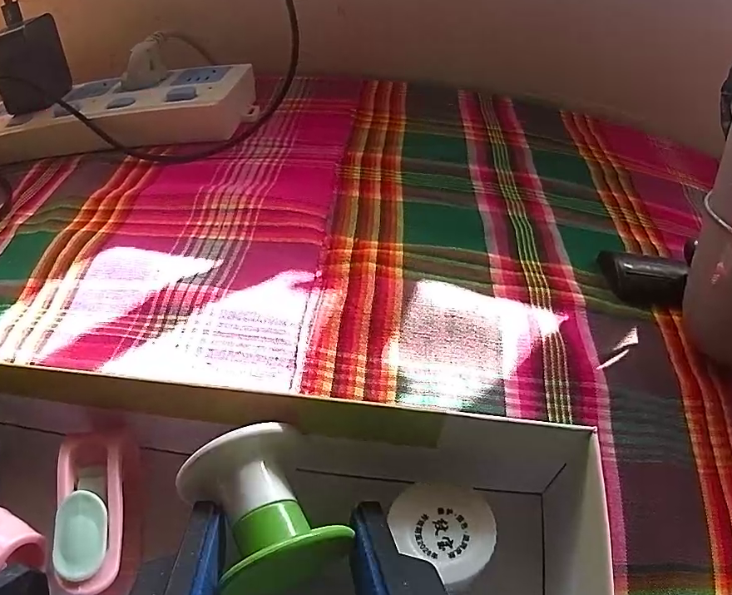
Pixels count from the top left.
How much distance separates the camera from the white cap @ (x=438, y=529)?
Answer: Around 108 mm.
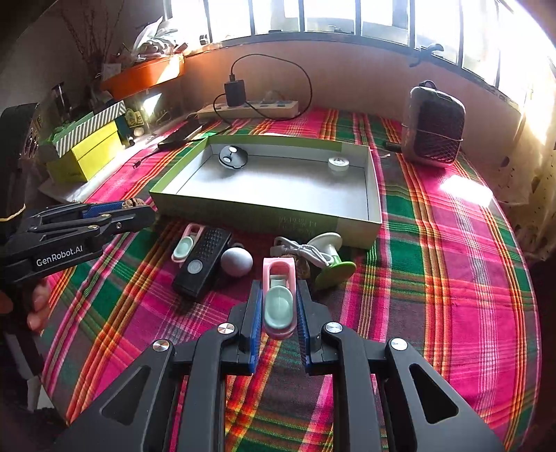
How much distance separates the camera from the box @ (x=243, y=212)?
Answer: Around 193 mm.
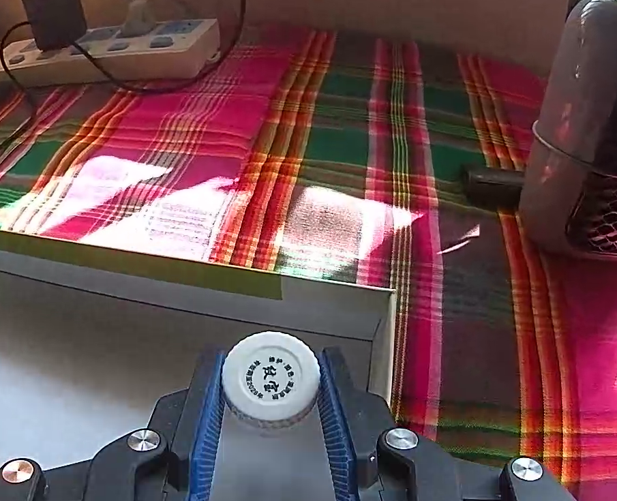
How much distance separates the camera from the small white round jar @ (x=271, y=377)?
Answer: Around 109 mm.
